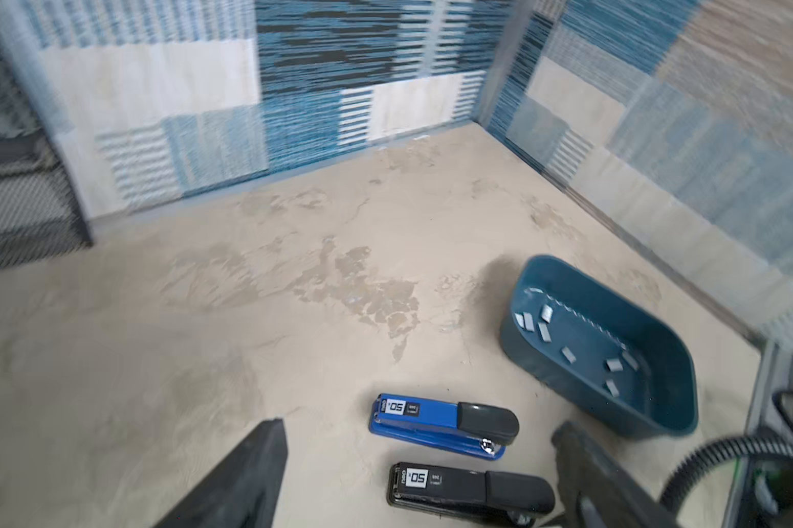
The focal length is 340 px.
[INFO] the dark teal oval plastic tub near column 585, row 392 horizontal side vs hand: right
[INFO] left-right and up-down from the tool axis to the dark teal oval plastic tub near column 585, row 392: 20.0 centimetres right / 24.1 centimetres down
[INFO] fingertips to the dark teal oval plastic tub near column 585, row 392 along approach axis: 22.4 centimetres
